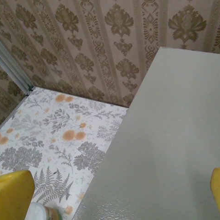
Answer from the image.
Looking through the camera, the spot at pixel x=178, y=93 is about 6.6in away.
The z-distance from the camera to the spot at pixel x=49, y=156 is 22.3in.
Comparing the spot at pixel x=216, y=163 with the spot at pixel x=68, y=137, the object at greater depth is the spot at pixel x=68, y=137.
The spot at pixel x=20, y=208 is at a depth of 3.4in.
The z-distance from the camera to the spot at pixel x=168, y=148 is 5.4in.
The z-distance from the camera to the spot at pixel x=7, y=51 is 27.1in.
The actual distance between the spot at pixel x=20, y=208 and the spot at pixel x=216, y=163 is close to 4.9in.
